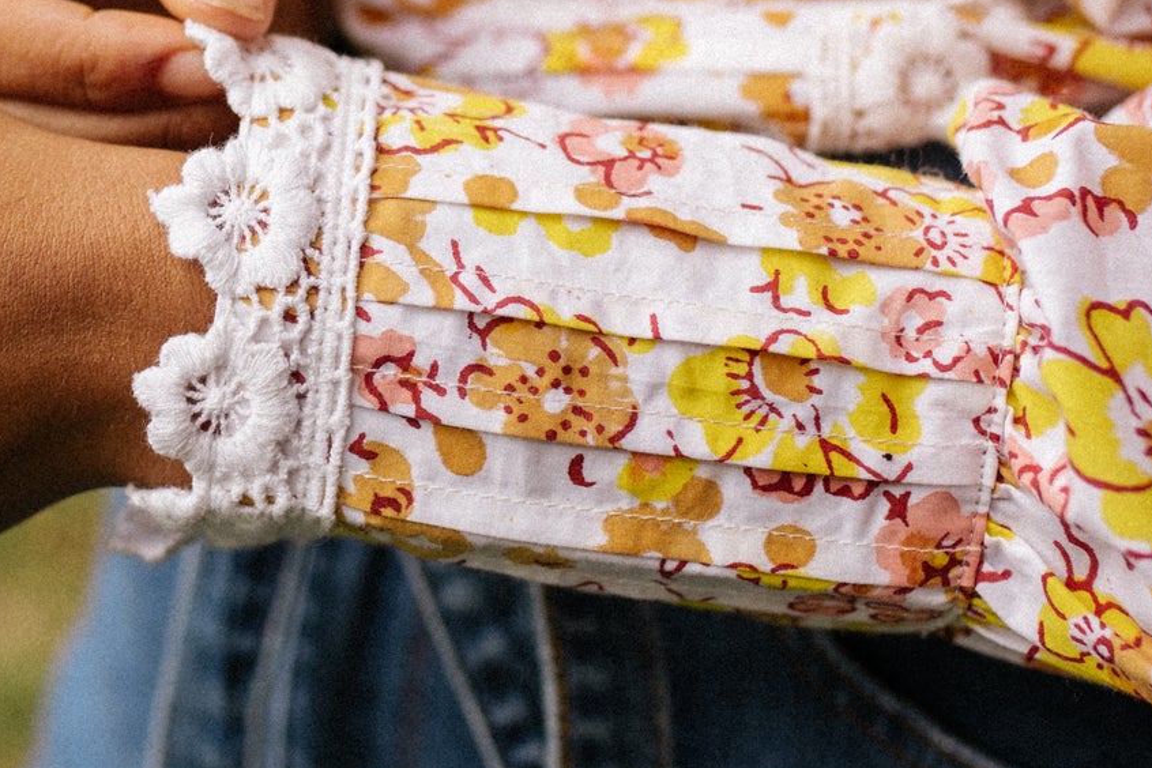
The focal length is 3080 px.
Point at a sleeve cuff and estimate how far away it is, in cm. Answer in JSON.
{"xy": [264, 302], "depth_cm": 54.7}
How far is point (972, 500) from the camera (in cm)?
55.4
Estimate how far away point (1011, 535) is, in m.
0.552
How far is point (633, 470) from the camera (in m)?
0.556
